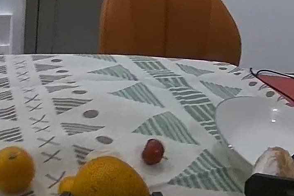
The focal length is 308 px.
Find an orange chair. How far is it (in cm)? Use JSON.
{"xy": [168, 16], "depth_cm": 84.9}
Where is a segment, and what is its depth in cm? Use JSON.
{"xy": [274, 160], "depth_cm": 17.9}
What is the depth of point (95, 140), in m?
0.323
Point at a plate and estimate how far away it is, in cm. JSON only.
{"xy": [261, 119], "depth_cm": 38.8}
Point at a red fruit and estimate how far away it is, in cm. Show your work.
Pixel: (153, 151)
Edge pixels: (147, 165), (159, 140)
Size in pixels = √((159 - 147)² + (165 - 140)²) = 28 px
Actual size ≈ 2.7 cm
Distance = focal length × actual size / size in pixels = 308 × 2.7 / 28 = 29.7 cm
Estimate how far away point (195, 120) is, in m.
0.393
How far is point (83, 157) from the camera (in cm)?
29.7
